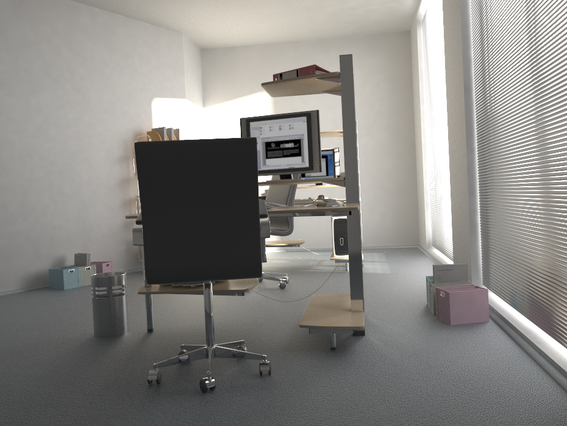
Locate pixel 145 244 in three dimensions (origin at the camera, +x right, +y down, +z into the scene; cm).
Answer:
(-57, 13, 224)

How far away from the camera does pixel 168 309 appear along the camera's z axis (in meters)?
4.04

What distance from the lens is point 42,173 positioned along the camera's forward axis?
5.44m

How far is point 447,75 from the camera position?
15.0ft

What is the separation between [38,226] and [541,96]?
4.70 meters

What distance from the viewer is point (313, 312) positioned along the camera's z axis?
3.05 meters

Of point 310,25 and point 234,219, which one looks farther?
point 310,25

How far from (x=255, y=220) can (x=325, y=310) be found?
1.04 meters

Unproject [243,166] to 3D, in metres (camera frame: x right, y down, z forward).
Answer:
(-0.16, -0.19, 2.20)

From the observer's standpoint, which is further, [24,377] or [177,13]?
[177,13]

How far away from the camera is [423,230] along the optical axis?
6993 mm

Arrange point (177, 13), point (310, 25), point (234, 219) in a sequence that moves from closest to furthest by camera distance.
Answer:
point (234, 219), point (177, 13), point (310, 25)

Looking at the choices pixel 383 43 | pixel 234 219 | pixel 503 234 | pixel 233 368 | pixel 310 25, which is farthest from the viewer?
pixel 383 43

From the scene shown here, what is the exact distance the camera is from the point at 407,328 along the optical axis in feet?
10.3

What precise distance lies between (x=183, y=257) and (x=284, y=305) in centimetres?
183

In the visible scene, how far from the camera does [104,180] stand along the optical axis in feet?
19.8

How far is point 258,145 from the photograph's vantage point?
338cm

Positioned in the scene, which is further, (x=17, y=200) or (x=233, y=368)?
(x=17, y=200)

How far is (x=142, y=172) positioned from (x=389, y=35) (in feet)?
20.1

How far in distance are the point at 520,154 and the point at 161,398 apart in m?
2.14

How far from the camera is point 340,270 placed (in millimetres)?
5645

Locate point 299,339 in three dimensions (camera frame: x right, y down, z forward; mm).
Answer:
(90, 703, 3014)

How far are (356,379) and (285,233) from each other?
247 centimetres
